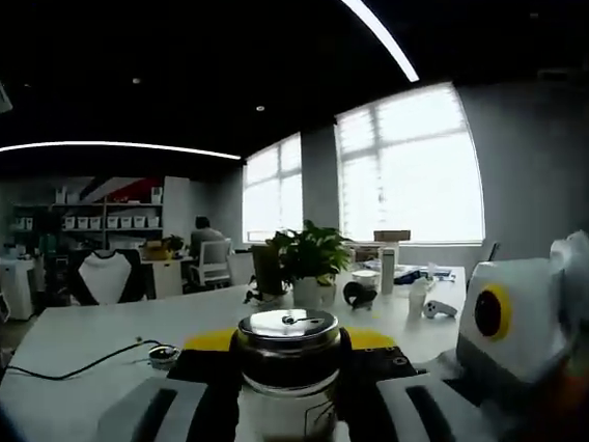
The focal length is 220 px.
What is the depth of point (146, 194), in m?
4.078
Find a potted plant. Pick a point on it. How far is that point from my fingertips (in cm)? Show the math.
Where the fingertips would meet: at (287, 317), depth ≈ 12.4 cm
Potted plant: at (313, 255), depth ≈ 90.3 cm
Forward = object depth − fingertip depth = 90.3 − 12.4 = 77.9 cm
Right of the fingertips ≈ 9.2 cm
Down from the fingertips ≈ 4.3 cm
Straight-line distance = √(forward² + right² + down²) = √(77.9² + 9.2² + 4.3²) = 78.6 cm
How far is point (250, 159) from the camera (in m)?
4.236
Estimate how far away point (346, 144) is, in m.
2.615
